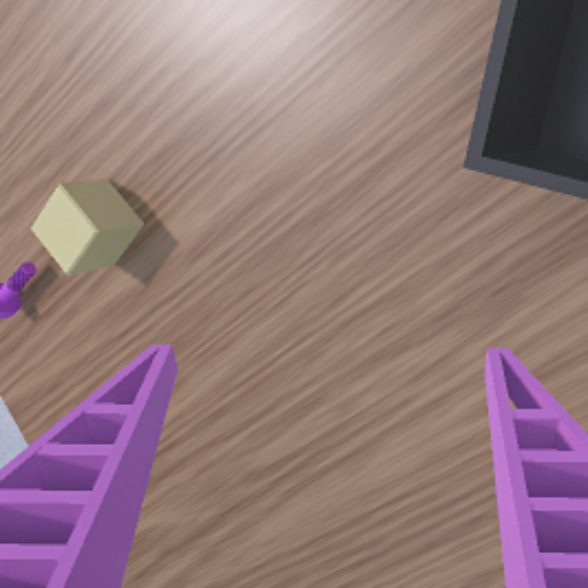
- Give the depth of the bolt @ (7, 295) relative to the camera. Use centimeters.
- About 49.7 cm from the camera.
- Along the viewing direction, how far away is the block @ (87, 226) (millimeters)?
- 418 mm.
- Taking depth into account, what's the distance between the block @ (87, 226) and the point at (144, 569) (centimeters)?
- It comes to 23.1 cm.
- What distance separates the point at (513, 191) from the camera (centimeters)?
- I'd estimate 32.6 cm.
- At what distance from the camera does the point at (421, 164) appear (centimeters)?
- Roughly 34.8 cm.
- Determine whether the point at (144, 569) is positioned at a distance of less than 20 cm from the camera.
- No.
